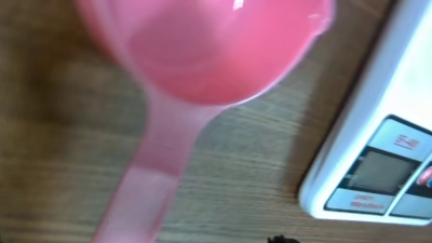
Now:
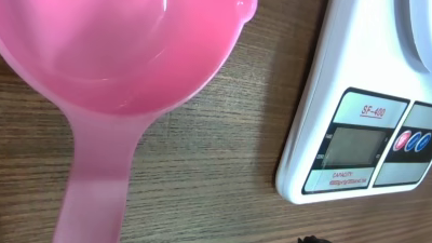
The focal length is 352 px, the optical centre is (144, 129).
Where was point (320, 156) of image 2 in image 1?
[348, 175]
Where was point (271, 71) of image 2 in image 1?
[316, 87]
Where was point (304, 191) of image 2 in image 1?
[325, 207]
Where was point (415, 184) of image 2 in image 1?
[428, 220]
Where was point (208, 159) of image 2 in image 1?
[242, 160]
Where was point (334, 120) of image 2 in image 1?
[369, 143]
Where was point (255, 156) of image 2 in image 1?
[284, 165]
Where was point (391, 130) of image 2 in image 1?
[419, 163]
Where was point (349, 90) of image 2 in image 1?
[389, 117]
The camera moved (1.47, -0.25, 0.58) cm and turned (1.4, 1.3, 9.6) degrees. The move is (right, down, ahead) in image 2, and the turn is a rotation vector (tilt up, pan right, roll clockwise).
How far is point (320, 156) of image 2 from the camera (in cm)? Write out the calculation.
In image 1: (348, 175)
Lens distortion: small
Without the rotation = (348, 175) rotated by (-1.4, -1.3, -9.6) degrees = (343, 149)
Parallax in x = 343 - 320 = 23 px
Pixels from centre = 343 - 144 = 199 px
Depth = (focal length × move right - pixels from centre × move ahead) / parallax = (352 × 1.47 - 199 × 0.58) / 23 = (517.44 - 115.42) / 23 = 402.02 / 23 = 17.5 cm
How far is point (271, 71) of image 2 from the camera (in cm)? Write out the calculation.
In image 1: (316, 87)
Lens distortion: small
Without the rotation = (316, 87) rotated by (-1.4, -1.3, -9.6) degrees = (297, 69)
Parallax in x = 297 - 271 = 26 px
Pixels from centre = 297 - 144 = 153 px
Depth = (focal length × move right - pixels from centre × move ahead) / parallax = (352 × 1.47 - 153 × 0.58) / 26 = (517.44 - 88.74) / 26 = 428.7 / 26 = 16.5 cm
